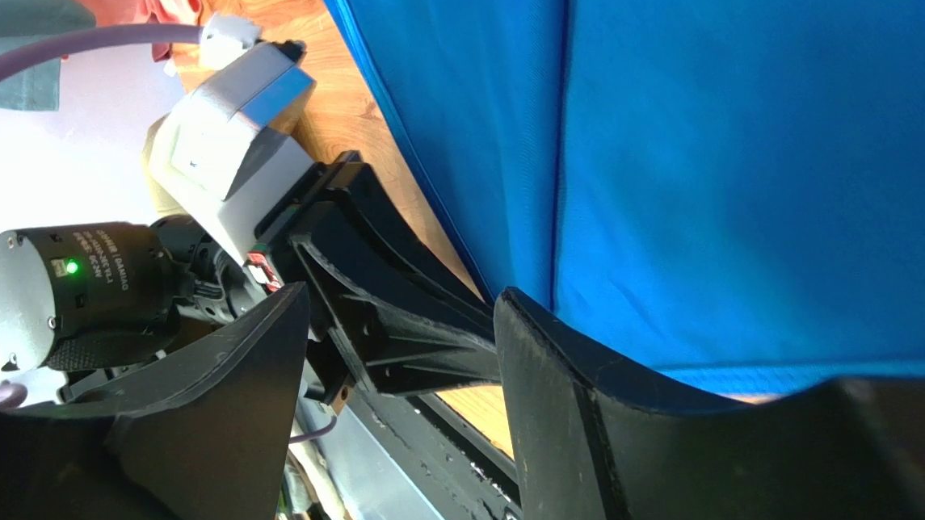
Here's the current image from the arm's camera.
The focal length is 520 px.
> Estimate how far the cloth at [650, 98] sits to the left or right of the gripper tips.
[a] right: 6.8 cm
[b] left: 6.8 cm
a
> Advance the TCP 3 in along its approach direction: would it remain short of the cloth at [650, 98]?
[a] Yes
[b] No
b
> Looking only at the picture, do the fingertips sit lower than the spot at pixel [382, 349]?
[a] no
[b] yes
a
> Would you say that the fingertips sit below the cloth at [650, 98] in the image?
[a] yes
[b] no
a
